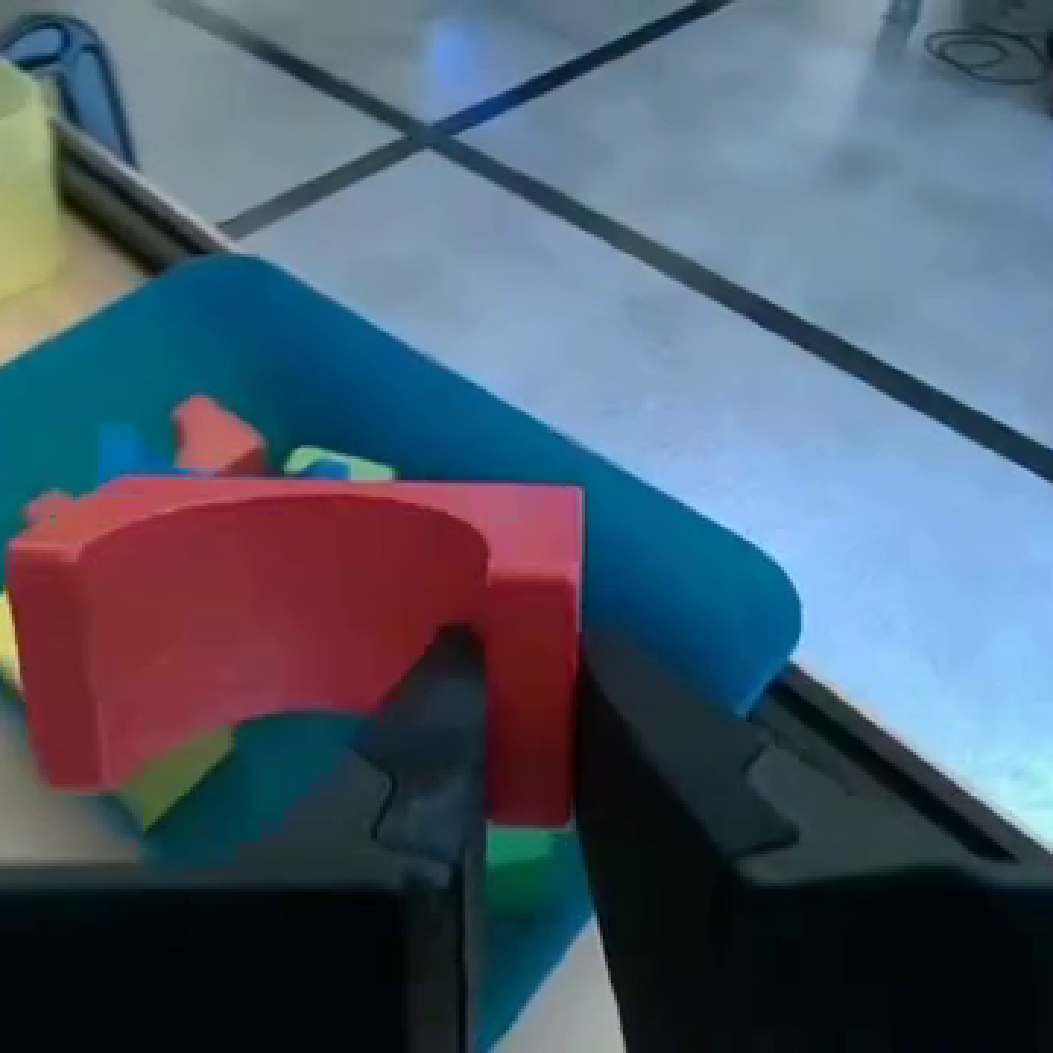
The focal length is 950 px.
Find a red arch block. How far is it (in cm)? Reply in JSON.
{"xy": [226, 601], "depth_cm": 12.1}
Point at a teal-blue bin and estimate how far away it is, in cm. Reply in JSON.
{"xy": [226, 331], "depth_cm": 27.0}
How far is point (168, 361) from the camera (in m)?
0.266
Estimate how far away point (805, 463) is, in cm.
149.1
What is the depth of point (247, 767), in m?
0.234
